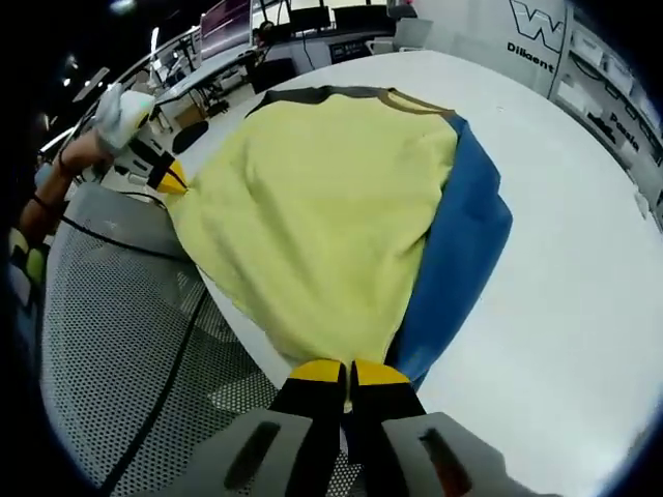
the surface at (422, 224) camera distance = 16.0 cm.
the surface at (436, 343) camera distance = 12.5 cm.
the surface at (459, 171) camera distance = 17.3 cm.
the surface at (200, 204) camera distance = 20.9 cm.
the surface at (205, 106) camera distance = 237.8 cm.
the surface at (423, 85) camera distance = 33.4 cm.
